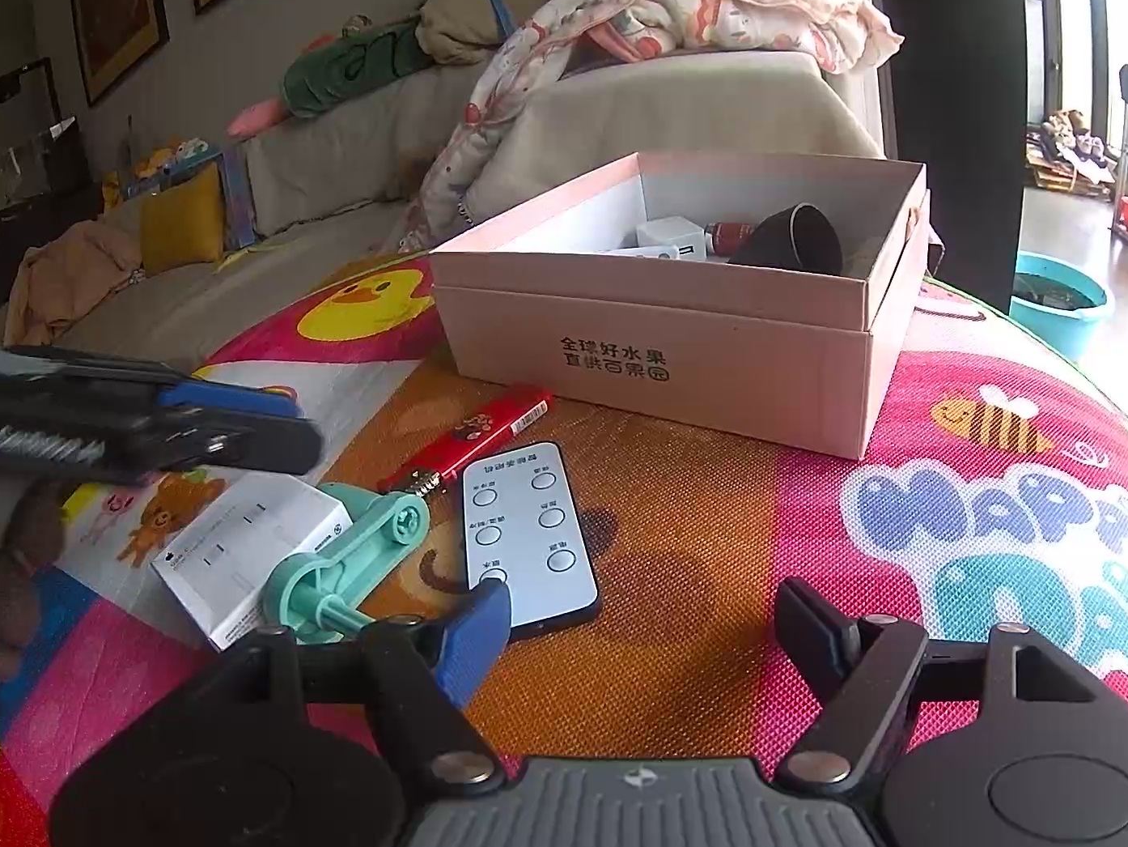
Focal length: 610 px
1. To put the teal plastic clamp at the image centre by sliding the object itself, should it move right or left?
Right.
2. Sorting the black cup and the white remote by pixel x in ascending order, which comes first, the black cup or the white remote?
The white remote.
3. If the gripper is at the image centre, which way, left or right, must it move in the image to reach the black cup?
Right.
4. Which piece, left or right, would the white remote land in if the picture were sliced top to bottom at a point between the teal plastic clamp and the white remote?
Right.
